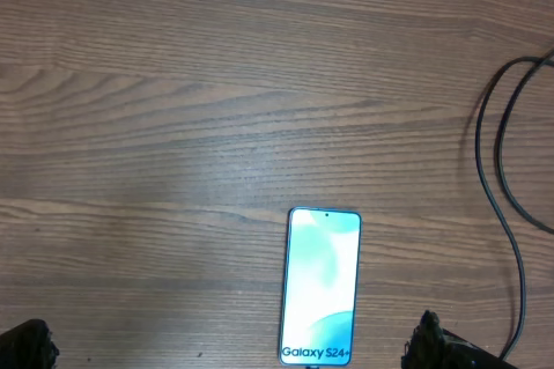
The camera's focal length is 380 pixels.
| tool tip to the phone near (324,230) | 30 cm |
